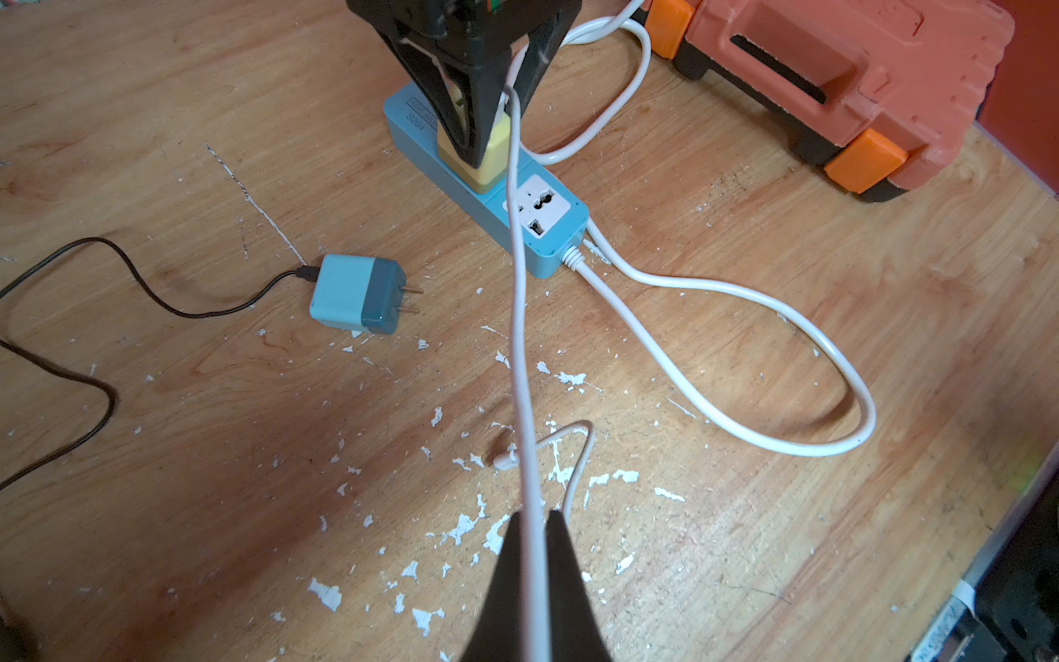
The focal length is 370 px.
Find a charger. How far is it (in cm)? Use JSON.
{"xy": [358, 295], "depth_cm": 22.1}
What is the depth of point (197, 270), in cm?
24.4
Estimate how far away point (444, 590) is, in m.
0.205
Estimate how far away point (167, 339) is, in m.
0.230
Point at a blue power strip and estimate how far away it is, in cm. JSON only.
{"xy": [549, 240], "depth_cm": 23.9}
